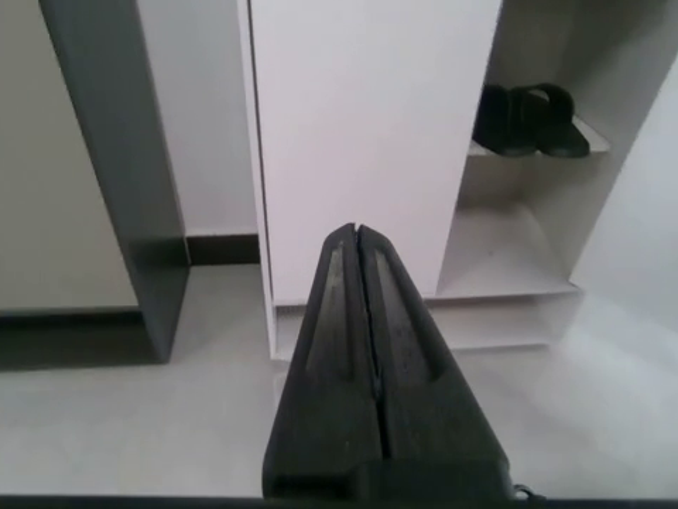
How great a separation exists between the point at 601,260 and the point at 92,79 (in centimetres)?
68.3

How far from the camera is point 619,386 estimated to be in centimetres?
76.6

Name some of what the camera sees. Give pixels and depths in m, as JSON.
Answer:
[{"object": "black slippers", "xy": [526, 120], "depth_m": 0.652}, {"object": "closed door", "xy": [363, 127], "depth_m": 0.508}]

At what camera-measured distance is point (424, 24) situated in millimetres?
449

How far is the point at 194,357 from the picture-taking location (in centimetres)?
76.1

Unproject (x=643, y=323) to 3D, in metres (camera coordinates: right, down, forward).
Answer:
(0.532, 0.121, 0.844)

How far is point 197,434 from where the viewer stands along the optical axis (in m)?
0.663

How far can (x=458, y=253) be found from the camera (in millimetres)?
776

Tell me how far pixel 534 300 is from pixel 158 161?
0.659m

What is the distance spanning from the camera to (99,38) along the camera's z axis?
50.9 cm

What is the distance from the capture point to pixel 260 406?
27.62 inches

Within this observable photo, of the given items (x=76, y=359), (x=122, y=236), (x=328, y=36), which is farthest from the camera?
(x=76, y=359)

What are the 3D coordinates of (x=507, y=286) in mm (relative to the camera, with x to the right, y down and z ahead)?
(256, 49, 728)

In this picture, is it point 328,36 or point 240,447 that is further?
point 240,447

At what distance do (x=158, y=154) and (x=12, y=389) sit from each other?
0.427m

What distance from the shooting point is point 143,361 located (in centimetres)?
73.0

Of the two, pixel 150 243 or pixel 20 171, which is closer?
pixel 20 171

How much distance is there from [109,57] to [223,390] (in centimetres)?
48.5
